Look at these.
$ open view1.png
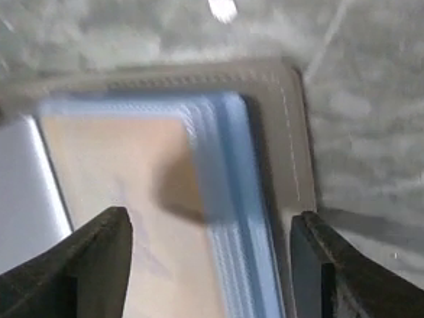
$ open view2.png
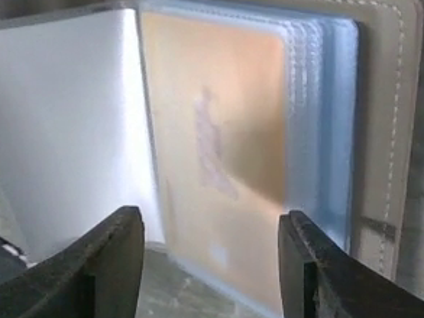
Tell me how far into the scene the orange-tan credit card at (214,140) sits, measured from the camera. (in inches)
6.6in

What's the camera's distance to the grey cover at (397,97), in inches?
5.6in

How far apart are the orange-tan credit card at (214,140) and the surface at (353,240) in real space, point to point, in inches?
2.0in

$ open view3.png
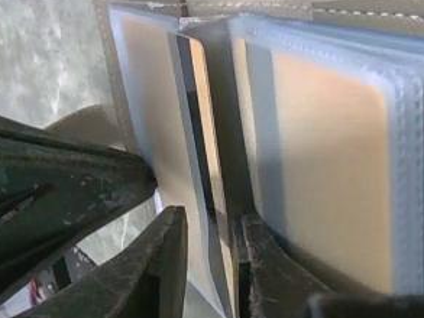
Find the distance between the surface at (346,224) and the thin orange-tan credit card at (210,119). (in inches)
1.9in

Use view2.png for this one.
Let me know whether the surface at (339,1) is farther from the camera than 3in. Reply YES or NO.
YES

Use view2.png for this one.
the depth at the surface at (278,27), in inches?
5.4in

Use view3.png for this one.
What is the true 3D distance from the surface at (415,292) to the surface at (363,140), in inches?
1.0in

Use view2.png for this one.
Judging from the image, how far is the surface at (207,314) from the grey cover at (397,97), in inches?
5.0in

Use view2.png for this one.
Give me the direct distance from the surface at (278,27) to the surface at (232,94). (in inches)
1.0in

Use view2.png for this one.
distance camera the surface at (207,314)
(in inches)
9.0in

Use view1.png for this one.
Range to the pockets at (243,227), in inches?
6.2in

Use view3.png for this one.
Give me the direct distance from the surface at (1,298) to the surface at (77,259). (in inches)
6.8in

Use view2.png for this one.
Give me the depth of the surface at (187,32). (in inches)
6.2in

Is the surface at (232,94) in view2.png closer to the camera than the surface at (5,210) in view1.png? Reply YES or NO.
YES

